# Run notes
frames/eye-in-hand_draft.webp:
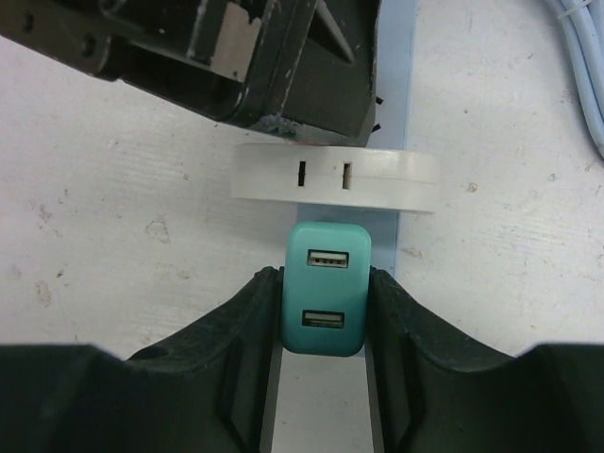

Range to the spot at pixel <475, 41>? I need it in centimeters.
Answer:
20.5 centimetres.
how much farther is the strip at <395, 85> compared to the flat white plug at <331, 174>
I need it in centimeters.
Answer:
5.4 centimetres.
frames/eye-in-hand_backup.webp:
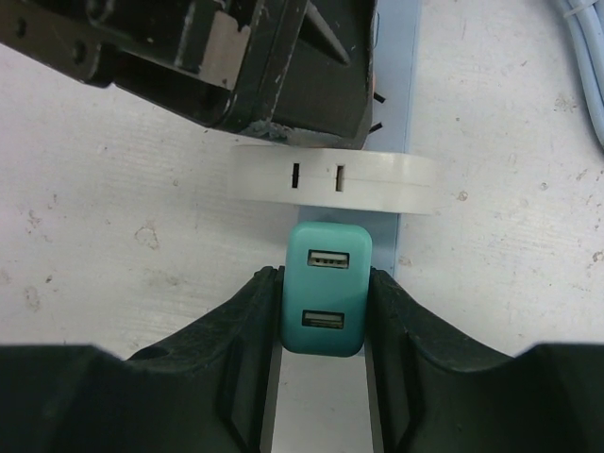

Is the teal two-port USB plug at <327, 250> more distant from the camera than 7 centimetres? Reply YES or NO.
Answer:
YES.
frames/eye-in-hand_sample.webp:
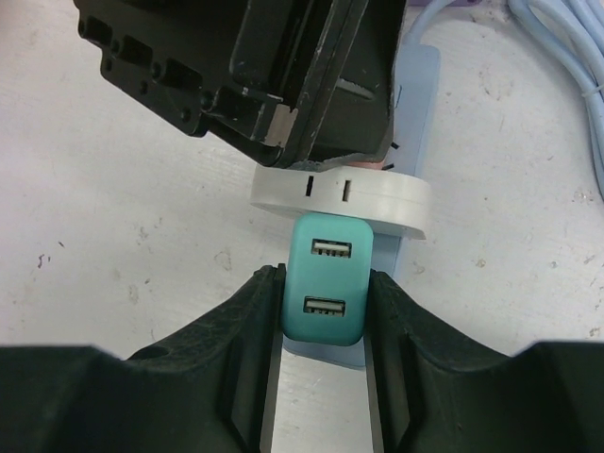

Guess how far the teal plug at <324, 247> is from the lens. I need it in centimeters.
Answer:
12.8 centimetres.
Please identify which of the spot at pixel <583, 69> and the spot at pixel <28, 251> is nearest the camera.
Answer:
The spot at pixel <583, 69>.
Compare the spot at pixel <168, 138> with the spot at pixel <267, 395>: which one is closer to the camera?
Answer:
The spot at pixel <267, 395>.
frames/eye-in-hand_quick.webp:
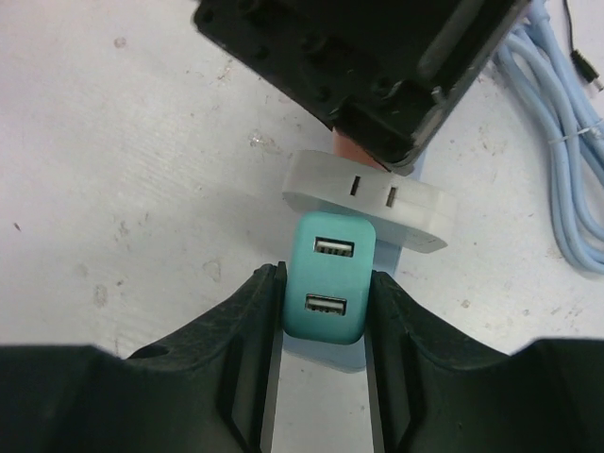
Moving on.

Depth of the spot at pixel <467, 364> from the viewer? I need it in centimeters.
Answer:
6.4 centimetres.
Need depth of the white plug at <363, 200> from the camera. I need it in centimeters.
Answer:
14.3 centimetres.
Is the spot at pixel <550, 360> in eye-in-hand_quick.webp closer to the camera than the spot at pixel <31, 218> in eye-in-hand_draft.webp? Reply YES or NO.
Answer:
YES.
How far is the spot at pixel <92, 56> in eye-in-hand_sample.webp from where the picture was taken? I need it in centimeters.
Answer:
27.2 centimetres.
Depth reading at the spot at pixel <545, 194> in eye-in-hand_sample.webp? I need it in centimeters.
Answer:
23.8 centimetres.
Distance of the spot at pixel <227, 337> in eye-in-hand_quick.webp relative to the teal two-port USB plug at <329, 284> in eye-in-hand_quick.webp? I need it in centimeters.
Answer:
4.8 centimetres.
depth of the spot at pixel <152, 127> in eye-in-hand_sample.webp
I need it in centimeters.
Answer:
26.4 centimetres.
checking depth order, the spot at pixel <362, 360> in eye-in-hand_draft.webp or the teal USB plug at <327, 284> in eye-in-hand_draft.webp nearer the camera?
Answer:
The teal USB plug at <327, 284> in eye-in-hand_draft.webp.
